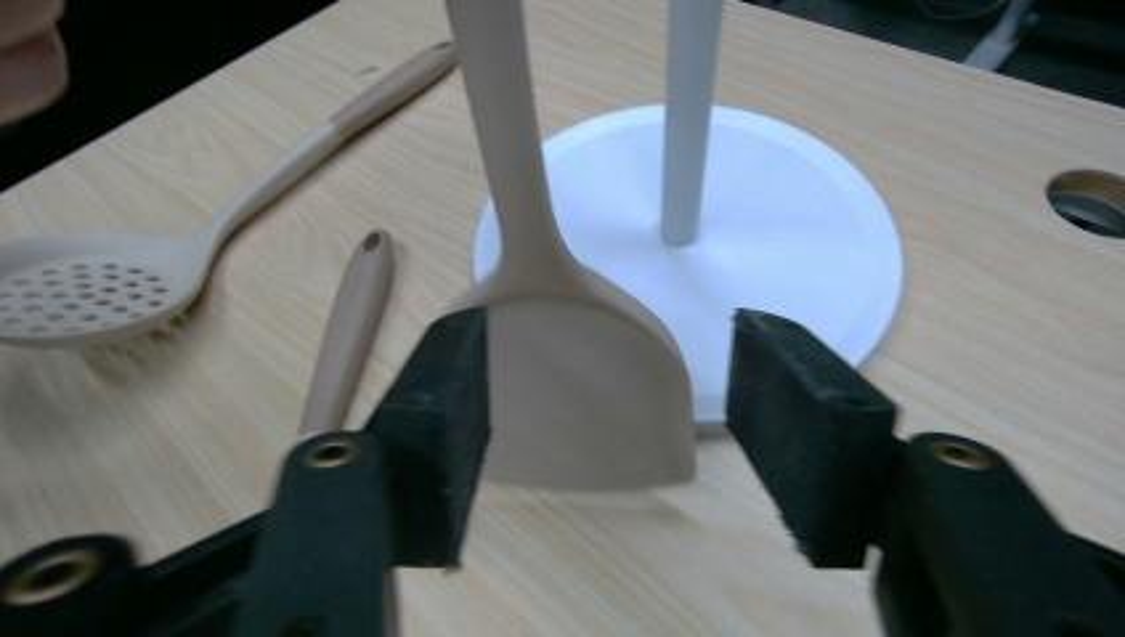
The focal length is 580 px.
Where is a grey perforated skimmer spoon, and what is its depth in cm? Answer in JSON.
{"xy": [99, 285], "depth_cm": 30.0}
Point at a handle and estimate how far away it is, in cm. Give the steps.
Position in the image: (364, 285)
Endpoints: (328, 329), (371, 343)
Size in pixels = sqrt((371 - 328)^2 + (343 - 329)^2) = 45 px
Real size: about 2.1 cm
Depth = focal length * real size / size in pixels = 580 * 2.1 / 45 = 27.1 cm
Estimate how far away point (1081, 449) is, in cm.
22.1
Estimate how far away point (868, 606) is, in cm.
19.9
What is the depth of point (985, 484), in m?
0.06
